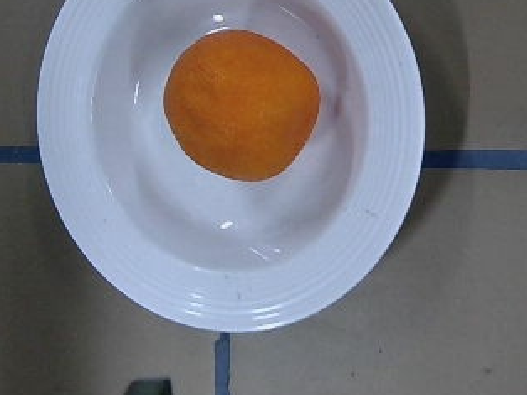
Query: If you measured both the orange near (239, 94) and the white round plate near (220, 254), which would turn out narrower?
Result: the orange
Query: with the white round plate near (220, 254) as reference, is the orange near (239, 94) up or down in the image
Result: up
